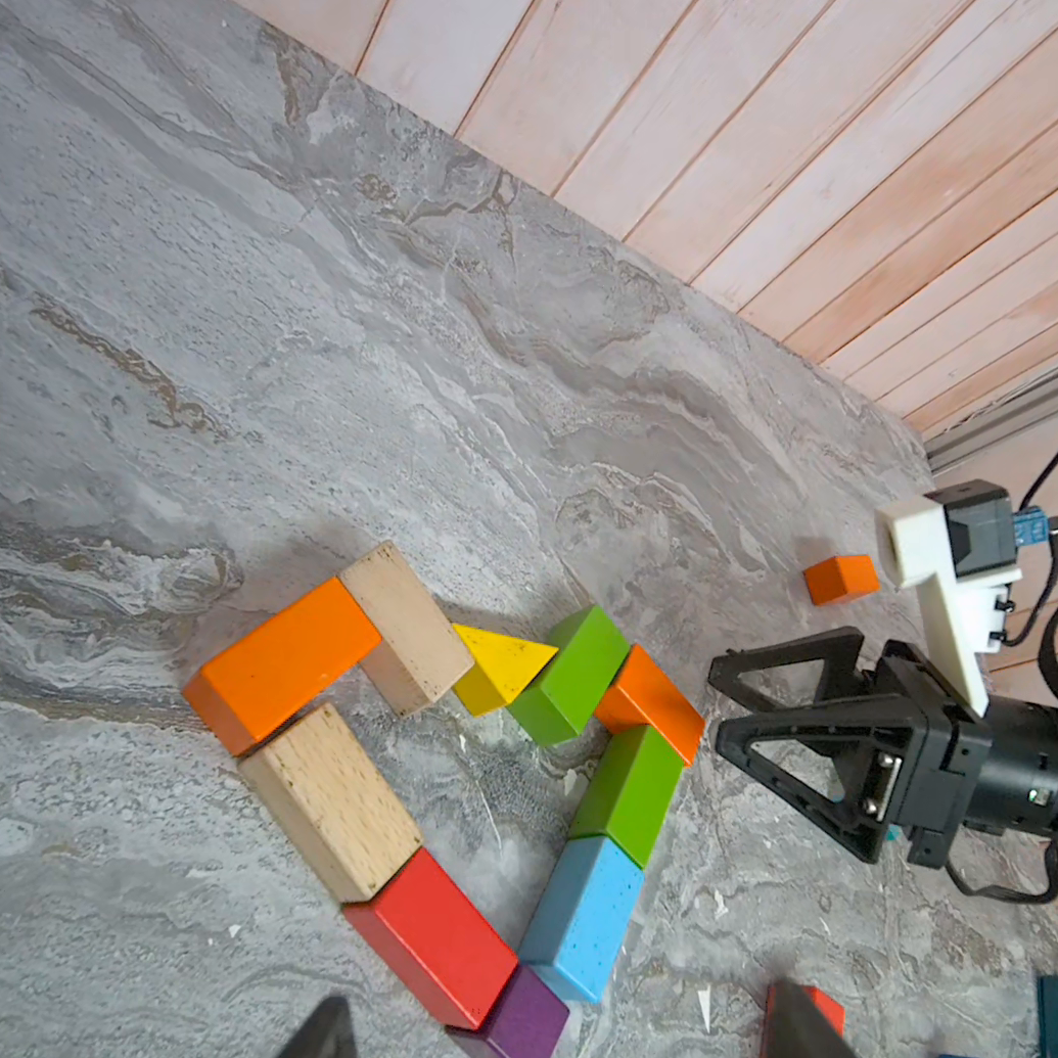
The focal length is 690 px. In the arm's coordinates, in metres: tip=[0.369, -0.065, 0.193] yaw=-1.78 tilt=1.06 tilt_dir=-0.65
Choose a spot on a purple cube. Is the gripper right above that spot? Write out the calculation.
Purple cube: pixel (514, 1043)
Spot straight below the gripper: (227, 991)
Gap right in the picture ≈ 0.096 m
Gap up in the picture ≈ -0.017 m
Picture right, in the arm's axes = (cos(yaw), sin(yaw)) = (cos(-1.78), sin(-1.78)) = (-0.208, -0.978)
Picture up, in the arm's axes = (-sin(yaw), cos(yaw)) = (0.978, -0.208)
Move = gap right * picture right + gap up * picture up = 0.096 * (-0.208, -0.978) + (-0.017) * (0.978, -0.208) = (-0.037, -0.090) m
Target = tip + move = (0.369, -0.065) + (-0.037, -0.090) = (0.332, -0.155) m
Distance to move = sqrt((-0.037)^2 + (-0.090)^2) = 0.097 m
Lined up (within 0.02 m)? 0.097 >= 0.02, so no
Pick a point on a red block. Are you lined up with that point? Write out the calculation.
Red block: pixel (419, 924)
Spot straight below the gripper: (227, 991)
Gap right in the picture ≈ 0.053 m
Gap up in the picture ≈ 0.019 m
Picture right, in the arm's axes = (cos(yaw), sin(yaw)) = (cos(-1.78), sin(-1.78)) = (-0.208, -0.978)
Picture up, in the arm's axes = (-sin(yaw), cos(yaw)) = (0.978, -0.208)
Move = gap right * picture right + gap up * picture up = 0.053 * (-0.208, -0.978) + 0.019 * (0.978, -0.208) = (0.008, -0.056) m
Target = tip + move = (0.369, -0.065) + (0.008, -0.056) = (0.377, -0.121) m
Distance to move = sqrt(0.008^2 + (-0.056)^2) = 0.057 m
Lined up (within 0.02 m)? 0.057 >= 0.02, so no
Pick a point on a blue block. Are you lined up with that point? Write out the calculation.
Blue block: pixel (576, 932)
Spot straight below the gripper: (227, 991)
Gap right in the picture ≈ 0.123 m
Gap up in the picture ≈ 0.018 m
Picture right, in the arm's axes = (cos(yaw), sin(yaw)) = (cos(-1.78), sin(-1.78)) = (-0.208, -0.978)
Picture up, in the arm's axes = (-sin(yaw), cos(yaw)) = (0.978, -0.208)
Move = gap right * picture right + gap up * picture up = 0.123 * (-0.208, -0.978) + 0.018 * (0.978, -0.208) = (-0.008, -0.124) m
Target = tip + move = (0.369, -0.065) + (-0.008, -0.124) = (0.361, -0.189) m
Distance to move = sqrt((-0.008)^2 + (-0.124)^2) = 0.124 m
Lined up (within 0.02 m)? 0.124 >= 0.02, so no
